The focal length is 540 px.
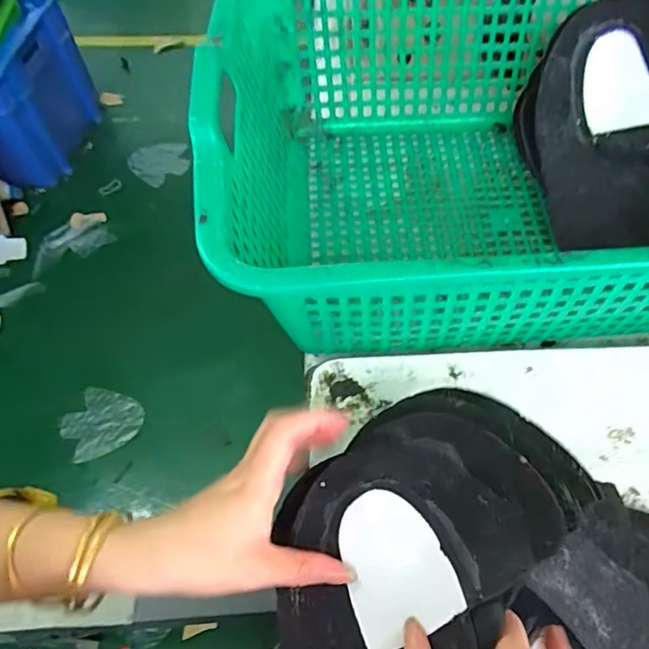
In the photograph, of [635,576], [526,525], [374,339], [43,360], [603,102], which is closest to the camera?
[526,525]

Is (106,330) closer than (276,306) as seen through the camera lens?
No

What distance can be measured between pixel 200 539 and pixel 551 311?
0.917ft

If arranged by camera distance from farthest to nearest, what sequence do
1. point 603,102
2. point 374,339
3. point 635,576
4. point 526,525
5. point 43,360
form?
point 43,360
point 603,102
point 374,339
point 635,576
point 526,525

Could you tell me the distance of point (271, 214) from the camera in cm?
50.2

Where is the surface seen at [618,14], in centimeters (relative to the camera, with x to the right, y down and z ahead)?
(28.2, -28.7, 53.3)

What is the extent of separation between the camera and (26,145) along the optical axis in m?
1.679

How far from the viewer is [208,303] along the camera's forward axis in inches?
63.86

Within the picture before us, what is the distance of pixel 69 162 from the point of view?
6.032ft

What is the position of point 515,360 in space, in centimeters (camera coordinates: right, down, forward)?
(15.4, 2.9, 41.6)

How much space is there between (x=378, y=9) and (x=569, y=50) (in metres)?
0.182

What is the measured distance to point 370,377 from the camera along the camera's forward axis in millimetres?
425

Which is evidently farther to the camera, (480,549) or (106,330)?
(106,330)

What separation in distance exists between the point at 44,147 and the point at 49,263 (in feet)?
1.012

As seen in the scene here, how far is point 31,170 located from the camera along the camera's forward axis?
5.754 ft

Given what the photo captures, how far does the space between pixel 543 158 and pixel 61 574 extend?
501 millimetres

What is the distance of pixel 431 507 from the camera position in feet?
0.963

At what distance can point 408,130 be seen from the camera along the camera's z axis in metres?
0.616

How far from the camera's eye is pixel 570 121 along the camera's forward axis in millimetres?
531

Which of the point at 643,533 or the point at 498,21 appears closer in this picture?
the point at 643,533

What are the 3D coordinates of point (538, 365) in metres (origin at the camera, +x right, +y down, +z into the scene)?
(0.172, 0.034, 0.412)

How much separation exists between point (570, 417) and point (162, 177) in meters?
1.648

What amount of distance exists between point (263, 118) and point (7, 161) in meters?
1.454
